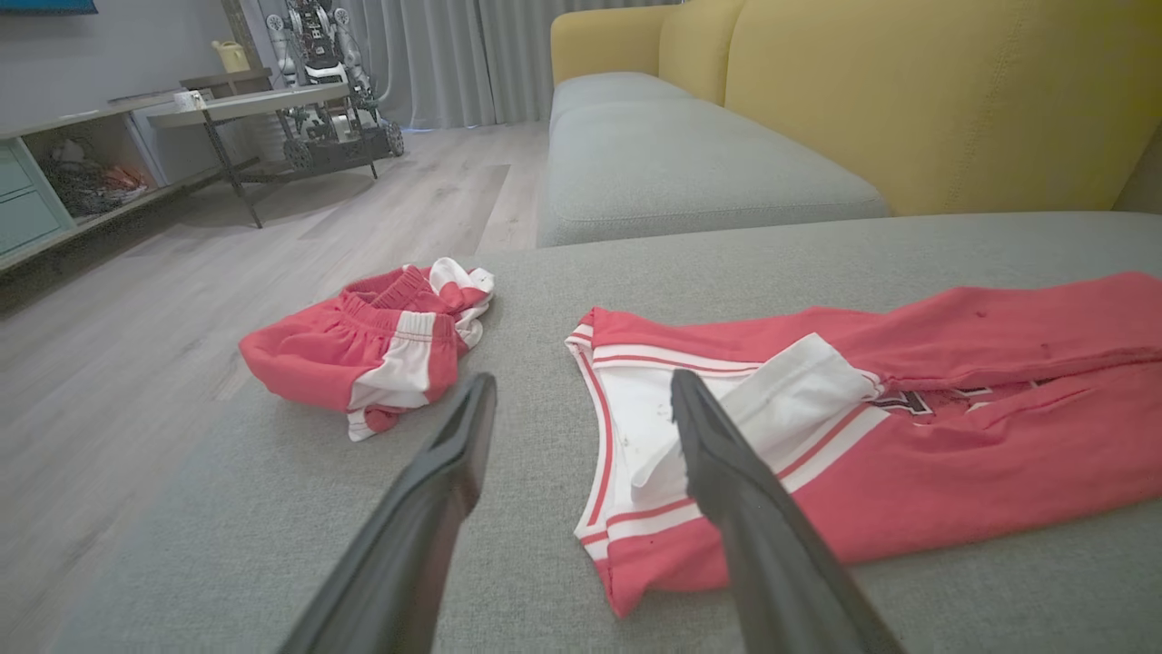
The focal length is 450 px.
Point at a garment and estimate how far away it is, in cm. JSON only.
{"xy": [357, 357], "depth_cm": 27.4}
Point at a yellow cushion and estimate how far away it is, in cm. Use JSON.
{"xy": [700, 24], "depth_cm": 166.4}
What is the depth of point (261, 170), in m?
2.368
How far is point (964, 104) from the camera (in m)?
0.573
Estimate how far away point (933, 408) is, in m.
0.251
